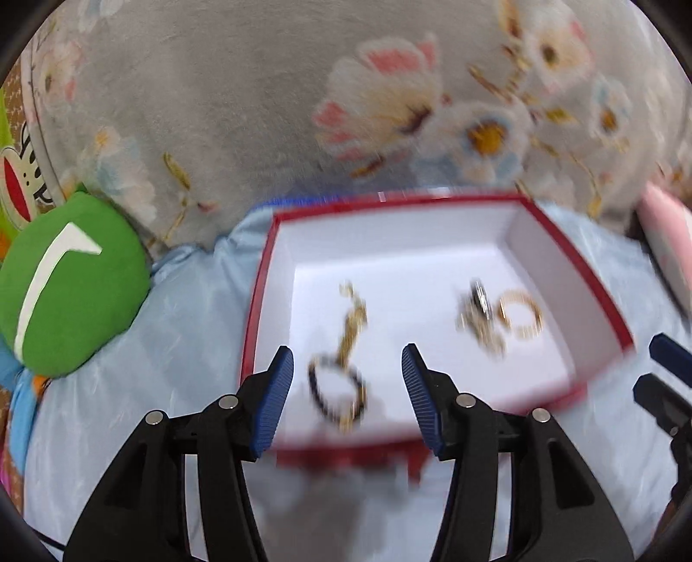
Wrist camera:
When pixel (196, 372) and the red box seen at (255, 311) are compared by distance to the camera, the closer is the red box seen at (255, 311).
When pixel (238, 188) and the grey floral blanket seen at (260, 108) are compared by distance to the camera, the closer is the grey floral blanket seen at (260, 108).
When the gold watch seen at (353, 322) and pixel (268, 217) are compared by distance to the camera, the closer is the gold watch seen at (353, 322).
